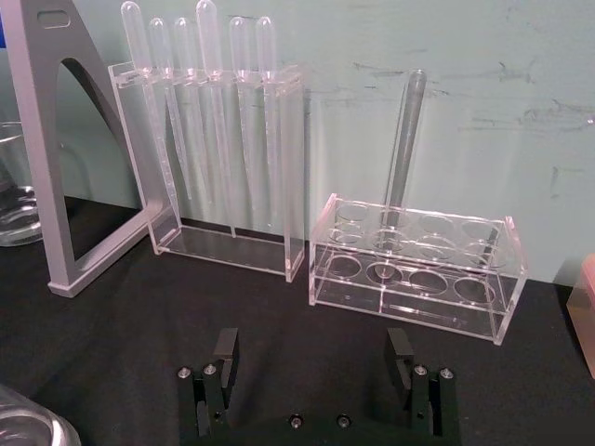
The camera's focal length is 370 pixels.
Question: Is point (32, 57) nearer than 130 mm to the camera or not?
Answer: no

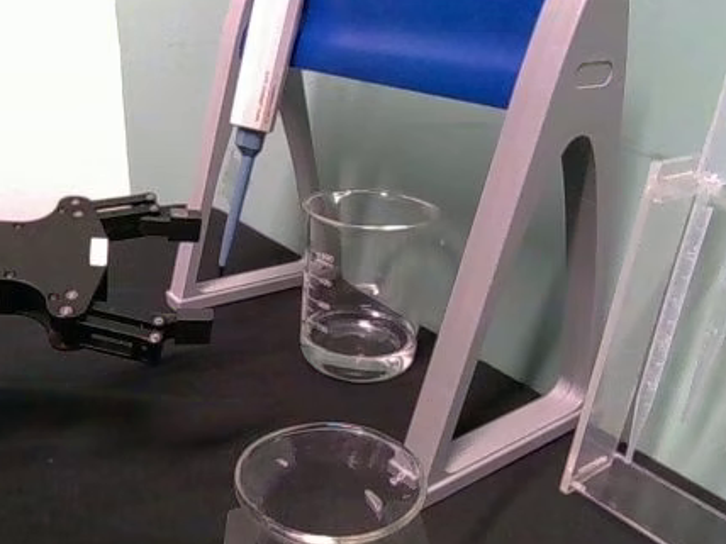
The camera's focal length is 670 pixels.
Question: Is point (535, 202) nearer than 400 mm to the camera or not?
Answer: yes

